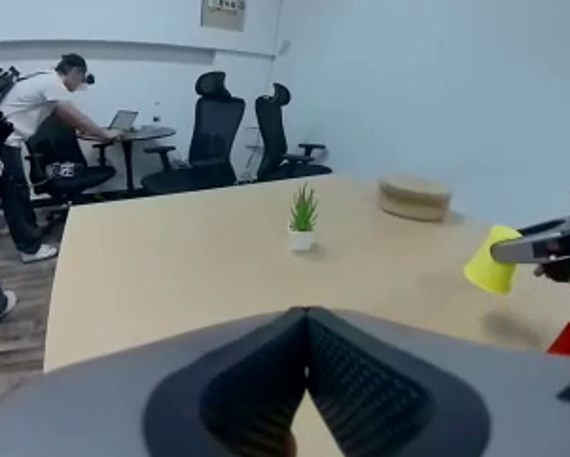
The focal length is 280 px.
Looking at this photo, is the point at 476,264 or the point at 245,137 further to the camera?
the point at 245,137

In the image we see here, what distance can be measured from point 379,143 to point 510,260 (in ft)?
6.081

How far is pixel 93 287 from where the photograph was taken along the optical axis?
0.421m

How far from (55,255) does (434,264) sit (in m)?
2.149

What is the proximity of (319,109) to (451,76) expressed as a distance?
1.255 m

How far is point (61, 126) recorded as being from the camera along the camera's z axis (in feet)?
5.981

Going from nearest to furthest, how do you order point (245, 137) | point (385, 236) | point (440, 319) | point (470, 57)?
point (440, 319) → point (385, 236) → point (470, 57) → point (245, 137)

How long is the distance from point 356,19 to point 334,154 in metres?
1.146

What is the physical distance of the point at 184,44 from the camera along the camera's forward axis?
217.8 centimetres

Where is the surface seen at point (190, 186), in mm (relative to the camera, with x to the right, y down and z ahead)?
(-594, -248, 1736)

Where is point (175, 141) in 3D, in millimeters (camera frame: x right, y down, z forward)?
(-1075, -813, 2585)

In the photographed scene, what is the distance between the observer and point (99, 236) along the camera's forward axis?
0.558 metres

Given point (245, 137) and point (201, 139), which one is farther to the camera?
point (245, 137)

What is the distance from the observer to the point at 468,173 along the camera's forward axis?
4.859 ft

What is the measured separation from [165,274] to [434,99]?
1766 mm

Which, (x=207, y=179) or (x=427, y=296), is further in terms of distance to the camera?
(x=207, y=179)

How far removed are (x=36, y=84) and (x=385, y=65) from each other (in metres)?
2.286

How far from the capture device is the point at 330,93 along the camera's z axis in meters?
2.238

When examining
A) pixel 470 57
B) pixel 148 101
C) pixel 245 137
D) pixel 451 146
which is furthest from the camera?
pixel 245 137

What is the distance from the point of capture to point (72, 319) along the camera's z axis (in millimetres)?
354

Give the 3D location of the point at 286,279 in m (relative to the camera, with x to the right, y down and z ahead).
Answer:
(0.003, 0.087, 0.493)

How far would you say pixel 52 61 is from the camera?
1722 mm

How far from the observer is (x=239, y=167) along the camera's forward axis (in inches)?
118.83
